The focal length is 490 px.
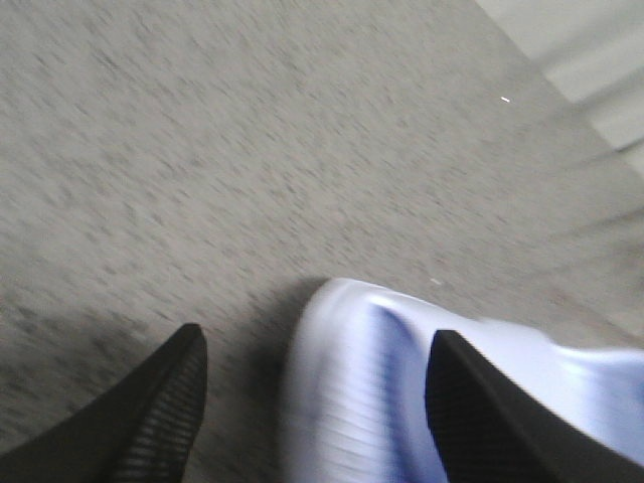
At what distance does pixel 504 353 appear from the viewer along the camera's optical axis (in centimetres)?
19.8

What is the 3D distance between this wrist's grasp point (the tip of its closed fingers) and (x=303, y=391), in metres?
0.039

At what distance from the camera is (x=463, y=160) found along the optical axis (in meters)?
0.346

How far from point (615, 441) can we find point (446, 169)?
0.174 m

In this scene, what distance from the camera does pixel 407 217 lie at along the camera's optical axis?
0.275 m

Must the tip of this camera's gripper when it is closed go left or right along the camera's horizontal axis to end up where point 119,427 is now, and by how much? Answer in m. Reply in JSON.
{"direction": "left", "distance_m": 0.029}

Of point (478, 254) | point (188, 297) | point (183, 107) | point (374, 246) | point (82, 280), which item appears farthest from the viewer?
point (478, 254)

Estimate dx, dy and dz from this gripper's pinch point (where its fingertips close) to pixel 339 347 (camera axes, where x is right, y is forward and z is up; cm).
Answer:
(0.6, 3.9, -0.7)

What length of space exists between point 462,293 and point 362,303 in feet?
0.451

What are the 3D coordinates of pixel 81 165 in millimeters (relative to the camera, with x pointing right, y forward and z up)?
(-77, 159, 18)

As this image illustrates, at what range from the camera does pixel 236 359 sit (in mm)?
173

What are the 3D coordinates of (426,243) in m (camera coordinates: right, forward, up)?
(0.058, 0.279, -0.012)

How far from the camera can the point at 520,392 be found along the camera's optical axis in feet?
0.287

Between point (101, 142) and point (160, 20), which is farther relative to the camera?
point (160, 20)

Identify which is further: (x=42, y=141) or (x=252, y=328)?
(x=252, y=328)

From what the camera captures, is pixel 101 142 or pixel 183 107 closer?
pixel 101 142

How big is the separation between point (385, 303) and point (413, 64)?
0.711ft

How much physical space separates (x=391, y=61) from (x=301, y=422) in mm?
244

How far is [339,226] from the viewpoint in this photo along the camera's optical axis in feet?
0.766

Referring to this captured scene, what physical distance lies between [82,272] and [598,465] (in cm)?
13.7

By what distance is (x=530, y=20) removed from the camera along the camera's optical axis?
0.509 metres

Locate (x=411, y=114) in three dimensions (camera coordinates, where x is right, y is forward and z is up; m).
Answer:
(0.056, 0.317, 0.068)

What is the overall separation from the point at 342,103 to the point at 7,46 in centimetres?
15.8

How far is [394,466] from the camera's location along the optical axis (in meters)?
0.157

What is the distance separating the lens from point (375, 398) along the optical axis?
0.160m

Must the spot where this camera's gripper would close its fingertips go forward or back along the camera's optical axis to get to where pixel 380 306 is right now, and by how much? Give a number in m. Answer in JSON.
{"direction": "forward", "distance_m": 0.059}

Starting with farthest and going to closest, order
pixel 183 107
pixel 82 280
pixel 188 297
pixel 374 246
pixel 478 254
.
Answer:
pixel 478 254 → pixel 374 246 → pixel 183 107 → pixel 188 297 → pixel 82 280
